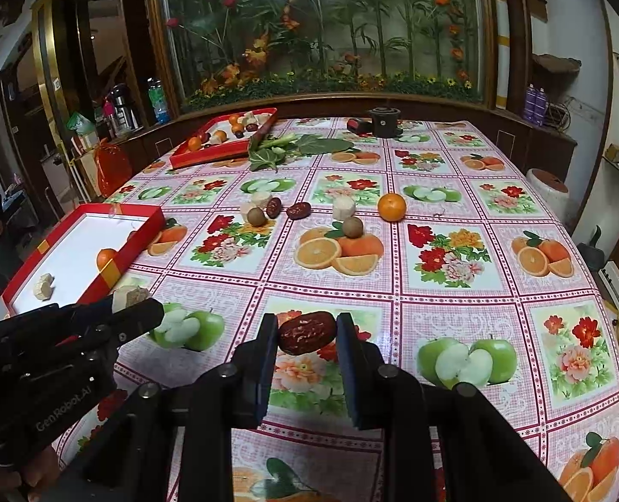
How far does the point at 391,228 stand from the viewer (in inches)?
11.09

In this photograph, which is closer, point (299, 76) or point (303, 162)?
point (303, 162)

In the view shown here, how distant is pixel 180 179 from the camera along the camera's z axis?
458 mm

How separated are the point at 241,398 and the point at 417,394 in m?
0.051

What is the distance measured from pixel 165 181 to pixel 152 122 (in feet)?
4.189

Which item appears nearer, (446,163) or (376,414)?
(376,414)

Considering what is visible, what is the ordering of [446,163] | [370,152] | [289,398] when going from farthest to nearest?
1. [370,152]
2. [446,163]
3. [289,398]

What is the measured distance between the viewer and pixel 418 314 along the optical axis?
19.6 centimetres

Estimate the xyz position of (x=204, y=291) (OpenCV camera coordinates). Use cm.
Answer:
(-10.0, 3.8, 23.6)

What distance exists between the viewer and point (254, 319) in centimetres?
20.9

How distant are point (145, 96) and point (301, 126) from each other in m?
1.310

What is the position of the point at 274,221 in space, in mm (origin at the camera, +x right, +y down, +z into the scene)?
(-41, -35, 309)

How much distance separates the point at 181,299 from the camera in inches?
9.08

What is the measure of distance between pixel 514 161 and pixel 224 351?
60.11 inches

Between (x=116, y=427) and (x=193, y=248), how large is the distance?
26.4cm

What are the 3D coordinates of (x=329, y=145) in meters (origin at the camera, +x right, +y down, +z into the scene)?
(0.038, -0.204, 0.481)

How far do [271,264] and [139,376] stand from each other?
164 mm

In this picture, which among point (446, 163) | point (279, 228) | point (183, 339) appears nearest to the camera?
point (183, 339)

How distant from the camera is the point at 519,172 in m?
0.336

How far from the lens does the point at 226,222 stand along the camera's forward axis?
1.048 ft

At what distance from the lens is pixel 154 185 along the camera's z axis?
46.2 cm

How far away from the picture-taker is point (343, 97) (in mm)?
1099
